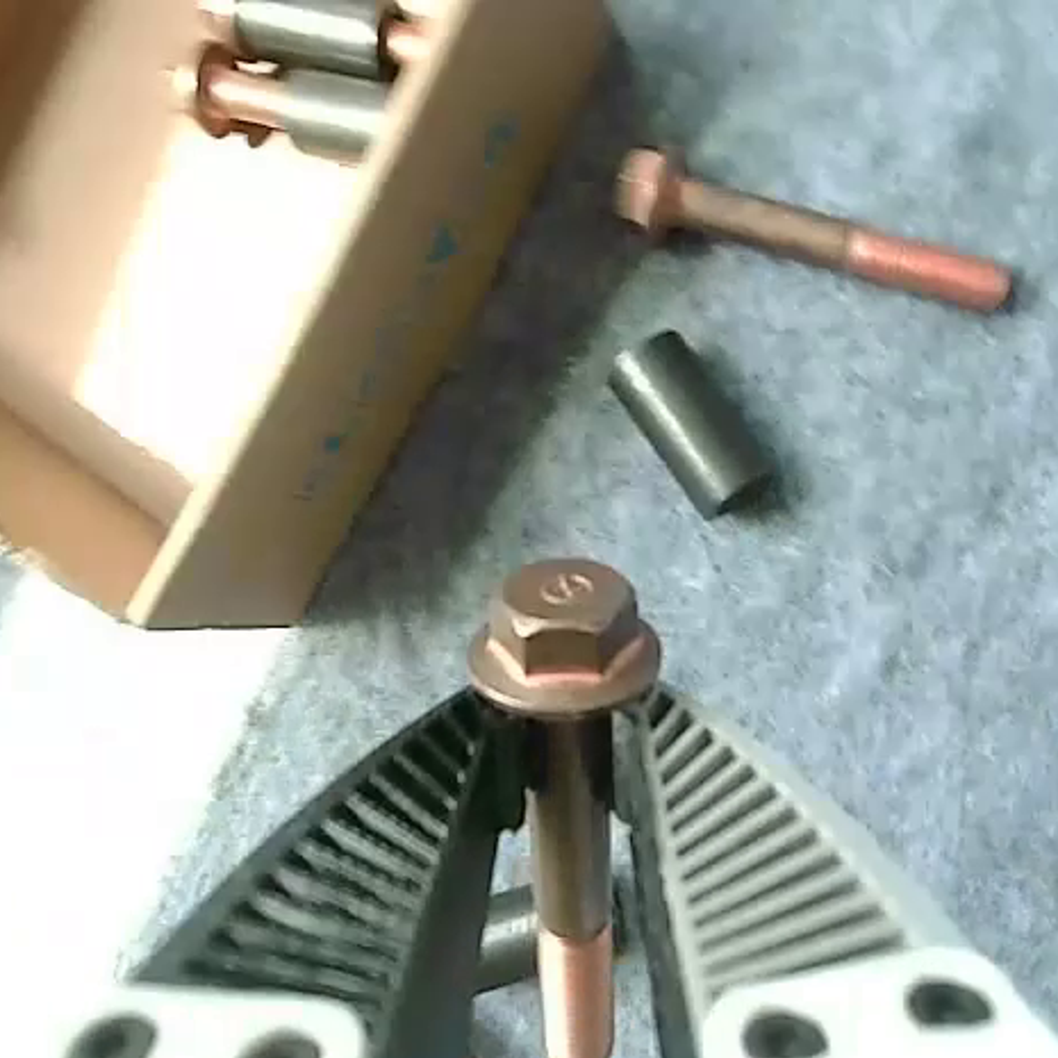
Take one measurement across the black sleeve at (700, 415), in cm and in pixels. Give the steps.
Actual size ≈ 1.8 cm
Edge pixels: (654, 450), (728, 396)
Size in pixels = sqrt((728 - 654)^2 + (450 - 396)^2) = 92 px
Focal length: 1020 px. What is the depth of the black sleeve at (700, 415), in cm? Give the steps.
Distance from the camera = focal length * actual size / size in pixels = 1020 * 1.8 / 92 = 20.0 cm
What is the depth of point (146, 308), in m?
0.251
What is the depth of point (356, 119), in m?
0.218
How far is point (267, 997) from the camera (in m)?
0.079
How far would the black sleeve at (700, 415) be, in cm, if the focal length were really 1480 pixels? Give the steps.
Distance from the camera = focal length * actual size / size in pixels = 1480 * 1.8 / 92 = 29.0 cm
